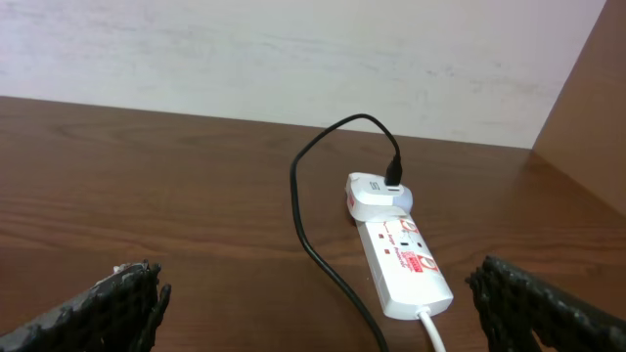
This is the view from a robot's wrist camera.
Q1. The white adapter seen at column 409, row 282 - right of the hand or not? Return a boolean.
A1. True

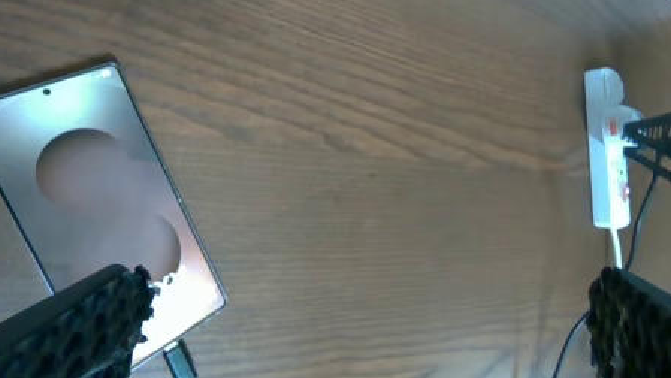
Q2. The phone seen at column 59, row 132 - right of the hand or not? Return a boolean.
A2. False

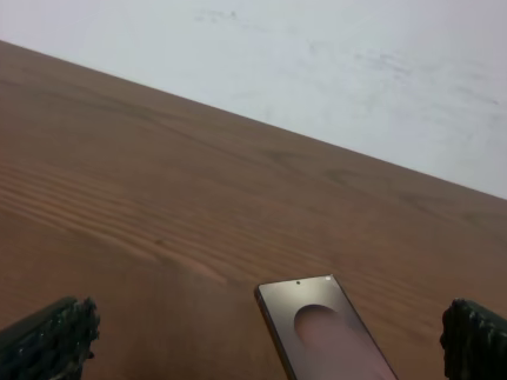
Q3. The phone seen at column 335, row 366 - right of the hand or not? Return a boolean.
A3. True

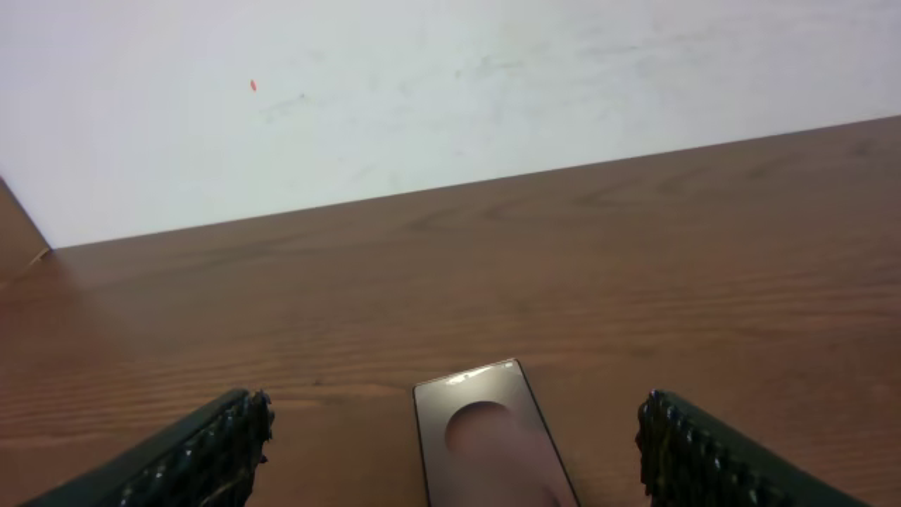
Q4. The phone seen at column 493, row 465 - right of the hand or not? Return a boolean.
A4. True

